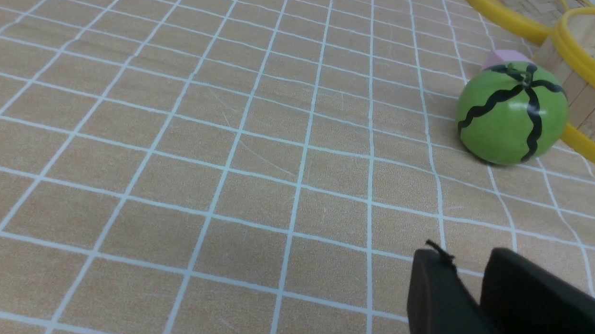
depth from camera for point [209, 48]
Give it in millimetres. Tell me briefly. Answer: Point [209, 48] appears at a camera distance of 367 millimetres.
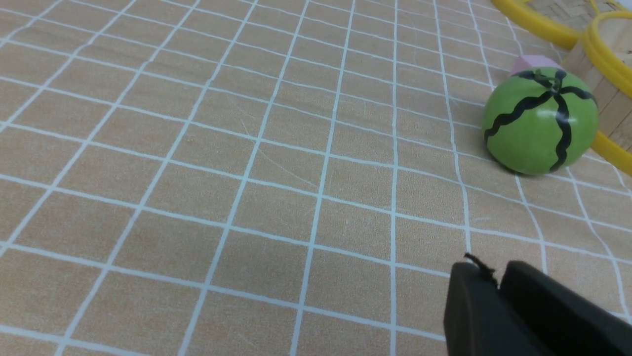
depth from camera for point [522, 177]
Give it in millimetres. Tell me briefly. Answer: Point [522, 177] appears at a camera distance of 338 millimetres.
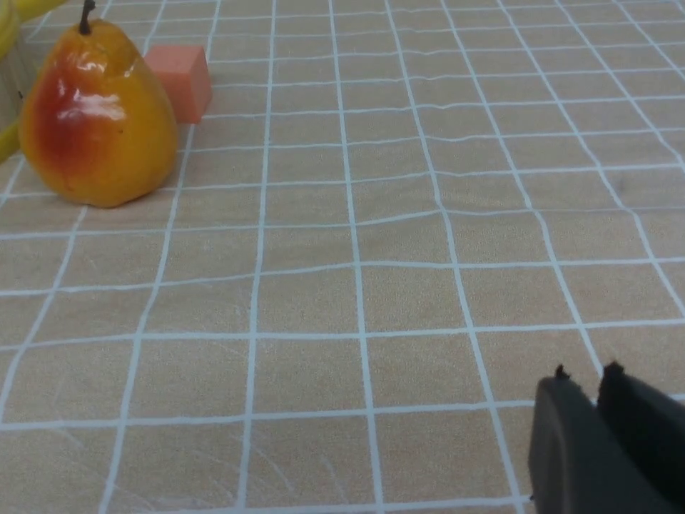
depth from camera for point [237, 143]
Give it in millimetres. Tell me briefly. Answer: Point [237, 143] appears at a camera distance of 404 millimetres.
